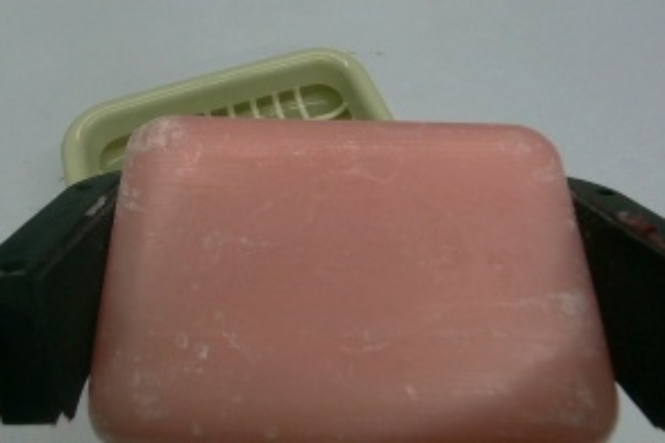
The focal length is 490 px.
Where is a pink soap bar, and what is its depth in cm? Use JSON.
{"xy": [350, 301], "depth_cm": 6.8}
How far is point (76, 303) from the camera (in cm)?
6.9
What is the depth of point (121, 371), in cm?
6.5
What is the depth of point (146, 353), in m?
0.066
